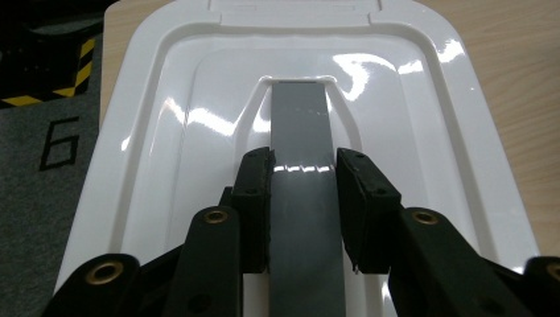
Guess how far the spot at (41, 108) is from the lens. I need it in millimeters. Format: JSON
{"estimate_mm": 1047}
Compute the norm of the vector from the spot at (65, 105) to the spot at (78, 103). I need it in millimeters. Format: JSON
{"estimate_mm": 48}
Which one is farther, camera-wise: the spot at (19, 289) or the spot at (120, 163)? Format: JSON
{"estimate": "spot at (19, 289)"}
depth from camera for the spot at (78, 103)
I need it in millimeters. Format: JSON
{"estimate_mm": 1061}
Depth order question: does the spot at (78, 64) come after the spot at (550, 157) going away from the camera? Format: JSON
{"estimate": true}
camera to the spot at (65, 105) distance pls
I need it in millimeters. Format: JSON
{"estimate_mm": 1058}
